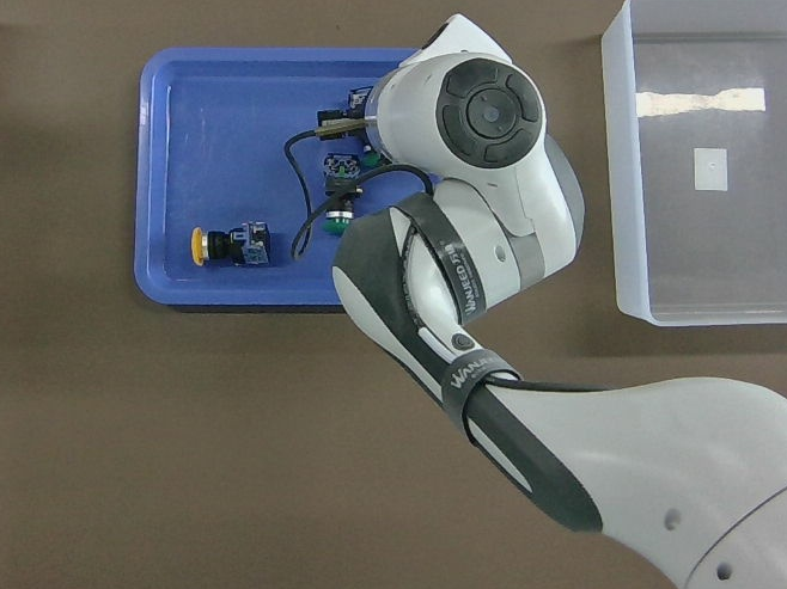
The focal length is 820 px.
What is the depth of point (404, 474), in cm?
84.4
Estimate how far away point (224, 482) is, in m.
0.839
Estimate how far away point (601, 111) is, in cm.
89.2
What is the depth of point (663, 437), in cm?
42.0
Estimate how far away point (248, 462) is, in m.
0.841
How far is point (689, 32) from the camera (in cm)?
89.7
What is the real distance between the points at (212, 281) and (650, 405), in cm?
51.2
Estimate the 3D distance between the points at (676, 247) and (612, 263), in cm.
7.3
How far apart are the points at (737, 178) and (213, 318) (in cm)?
58.2
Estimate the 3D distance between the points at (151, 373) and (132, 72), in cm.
32.2
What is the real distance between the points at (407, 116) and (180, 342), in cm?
41.7
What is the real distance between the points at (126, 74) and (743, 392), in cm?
68.0
